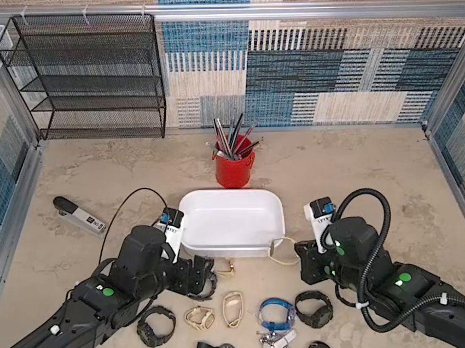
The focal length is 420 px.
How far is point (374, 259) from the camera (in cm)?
60.3
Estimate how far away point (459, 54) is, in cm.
107.4
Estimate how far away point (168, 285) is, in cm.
71.9
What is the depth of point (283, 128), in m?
1.27
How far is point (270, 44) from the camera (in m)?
1.06
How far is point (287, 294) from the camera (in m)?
0.90
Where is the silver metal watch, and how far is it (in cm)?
(272, 343), 82.1 cm
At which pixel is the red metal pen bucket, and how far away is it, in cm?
(234, 171), 110.8 cm
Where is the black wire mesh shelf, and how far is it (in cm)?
(77, 76), 112.3 cm
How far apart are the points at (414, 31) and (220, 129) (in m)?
0.54
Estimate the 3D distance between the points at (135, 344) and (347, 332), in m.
0.44
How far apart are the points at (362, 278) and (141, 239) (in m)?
0.33
